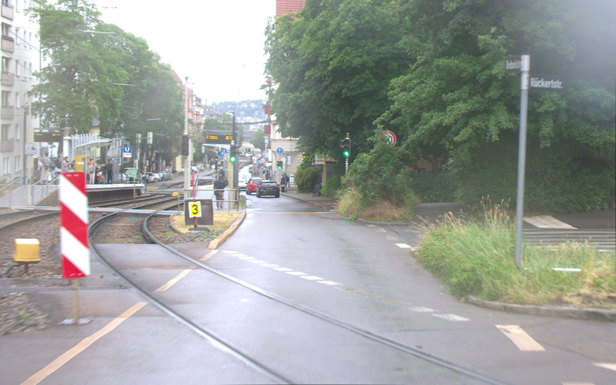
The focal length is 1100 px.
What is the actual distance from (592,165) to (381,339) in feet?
78.9

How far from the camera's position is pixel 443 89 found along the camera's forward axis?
1209 inches

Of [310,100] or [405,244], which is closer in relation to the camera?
[405,244]

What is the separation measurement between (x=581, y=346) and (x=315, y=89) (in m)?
43.8

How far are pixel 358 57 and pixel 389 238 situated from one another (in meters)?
26.8

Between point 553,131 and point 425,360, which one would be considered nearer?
point 425,360

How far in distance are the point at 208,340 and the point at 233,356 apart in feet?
2.59

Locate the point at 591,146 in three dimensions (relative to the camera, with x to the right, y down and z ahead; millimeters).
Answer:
(8275, -1199, 31810)

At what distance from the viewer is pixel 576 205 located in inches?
1228

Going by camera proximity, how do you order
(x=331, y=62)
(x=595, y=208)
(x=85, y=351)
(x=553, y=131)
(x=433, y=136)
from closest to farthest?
(x=85, y=351)
(x=553, y=131)
(x=595, y=208)
(x=433, y=136)
(x=331, y=62)

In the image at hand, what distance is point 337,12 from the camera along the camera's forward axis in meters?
51.6

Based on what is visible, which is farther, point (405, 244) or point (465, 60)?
point (465, 60)

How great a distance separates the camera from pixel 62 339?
10212 millimetres

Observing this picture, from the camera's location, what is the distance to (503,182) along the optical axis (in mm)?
31037

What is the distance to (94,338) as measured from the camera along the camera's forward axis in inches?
390

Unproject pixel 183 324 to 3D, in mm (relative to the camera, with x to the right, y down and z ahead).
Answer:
(-1137, 1253, 10195)

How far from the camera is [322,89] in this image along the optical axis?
53910 millimetres

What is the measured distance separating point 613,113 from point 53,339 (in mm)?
22292

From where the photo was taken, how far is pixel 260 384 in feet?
24.4

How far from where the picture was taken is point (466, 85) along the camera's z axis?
31634 millimetres

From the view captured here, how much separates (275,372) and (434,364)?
1.29 m

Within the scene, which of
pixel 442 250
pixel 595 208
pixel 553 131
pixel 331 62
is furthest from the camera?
pixel 331 62

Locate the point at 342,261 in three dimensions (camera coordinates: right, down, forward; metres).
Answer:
(0.60, 1.17, 17.81)
